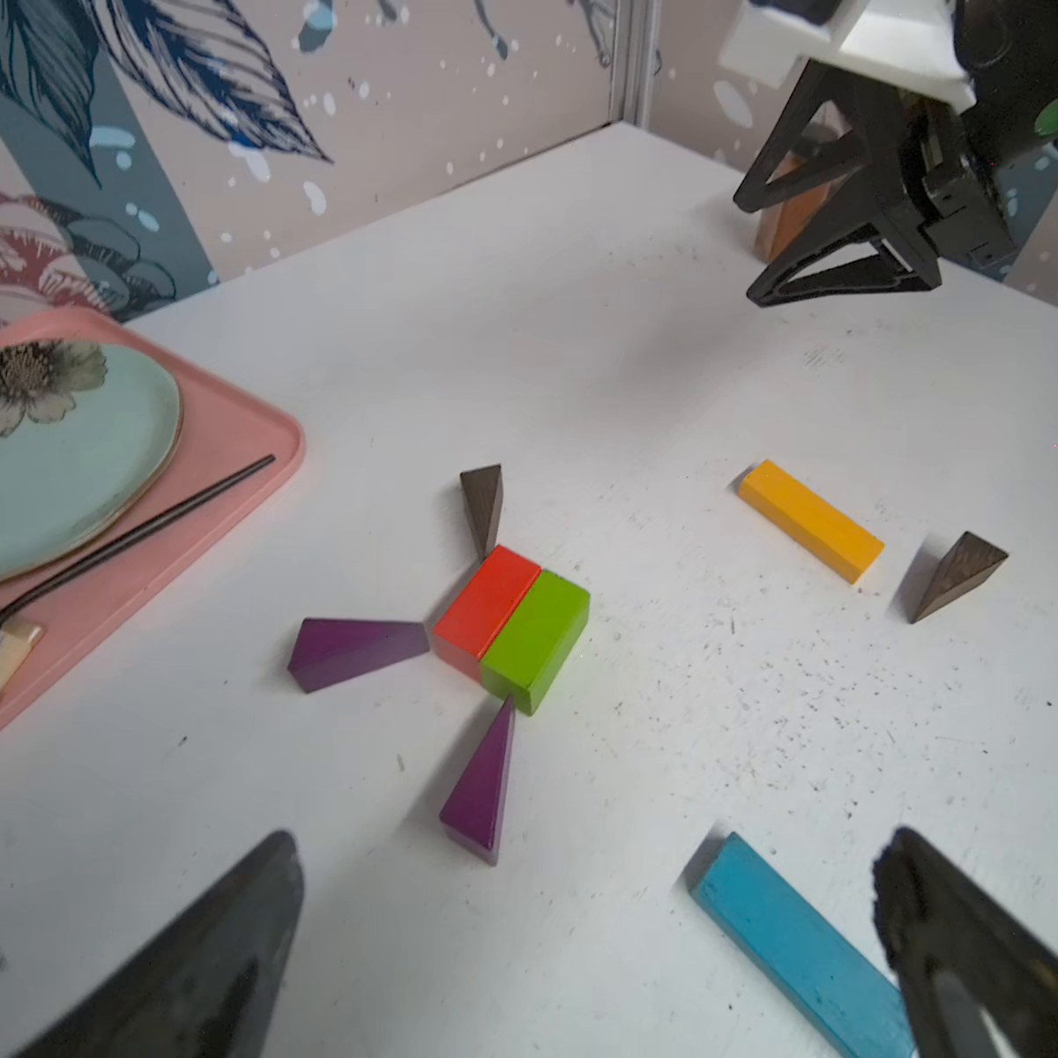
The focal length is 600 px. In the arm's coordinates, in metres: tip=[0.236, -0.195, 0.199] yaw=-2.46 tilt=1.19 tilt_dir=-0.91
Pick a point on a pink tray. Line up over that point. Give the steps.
Pink tray: pixel (230, 428)
Going straight down, the gripper lands at: (563, 983)
Error right in the picture ~ -0.234 m
Error up in the picture ~ 0.284 m
Picture right, in the arm's axes = (cos(yaw), sin(yaw)) = (cos(-2.46), sin(-2.46)) = (-0.777, -0.630)
Picture up, in the arm's axes = (-sin(yaw), cos(yaw)) = (0.630, -0.777)
Move = error right * picture right + error up * picture up = -0.234 * (-0.777, -0.630) + 0.284 * (0.630, -0.777) = (0.361, -0.073) m
Goal = tip + move = (0.236, -0.195) + (0.361, -0.073) = (0.597, -0.268) m
Length of the move = sqrt(0.361**2 + (-0.073)**2) = 0.368 m
Lined up to begin with (within 0.02 m)? 0.368 >= 0.02, so no
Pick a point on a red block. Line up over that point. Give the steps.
Red block: pixel (488, 600)
Going straight down, the gripper lands at: (563, 983)
Error right in the picture ~ -0.043 m
Error up in the picture ~ 0.147 m
Picture right, in the arm's axes = (cos(yaw), sin(yaw)) = (cos(-2.46), sin(-2.46)) = (-0.777, -0.630)
Picture up, in the arm's axes = (-sin(yaw), cos(yaw)) = (0.630, -0.777)
Move = error right * picture right + error up * picture up = -0.043 * (-0.777, -0.630) + 0.147 * (0.630, -0.777) = (0.126, -0.087) m
Goal = tip + move = (0.236, -0.195) + (0.126, -0.087) = (0.362, -0.282) m
Length of the move = sqrt(0.126**2 + (-0.087)**2) = 0.153 m
Lined up to begin with (within 0.02 m)? 0.153 >= 0.02, so no
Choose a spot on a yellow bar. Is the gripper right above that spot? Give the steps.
Yellow bar: pixel (771, 490)
Going straight down, the gripper lands at: (563, 983)
Error right in the picture ~ 0.128 m
Error up in the picture ~ 0.242 m
Picture right, in the arm's axes = (cos(yaw), sin(yaw)) = (cos(-2.46), sin(-2.46)) = (-0.777, -0.630)
Picture up, in the arm's axes = (-sin(yaw), cos(yaw)) = (0.630, -0.777)
Move = error right * picture right + error up * picture up = 0.128 * (-0.777, -0.630) + 0.242 * (0.630, -0.777) = (0.053, -0.269) m
Goal = tip + move = (0.236, -0.195) + (0.053, -0.269) = (0.289, -0.464) m
Length of the move = sqrt(0.053**2 + (-0.269)**2) = 0.274 m
Lined up (within 0.02 m)? 0.274 >= 0.02, so no
